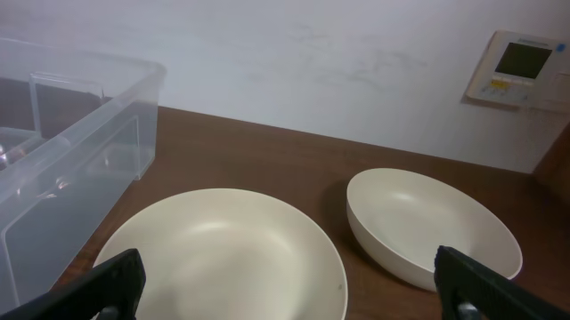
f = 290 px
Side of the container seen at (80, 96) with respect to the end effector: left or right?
Left
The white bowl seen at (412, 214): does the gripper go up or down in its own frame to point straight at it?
Down
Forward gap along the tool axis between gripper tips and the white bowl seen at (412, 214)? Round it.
About 28cm
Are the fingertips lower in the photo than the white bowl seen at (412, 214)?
Yes
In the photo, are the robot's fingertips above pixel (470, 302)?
Yes
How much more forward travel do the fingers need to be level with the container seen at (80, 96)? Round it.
About 34cm
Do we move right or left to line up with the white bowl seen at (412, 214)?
Right
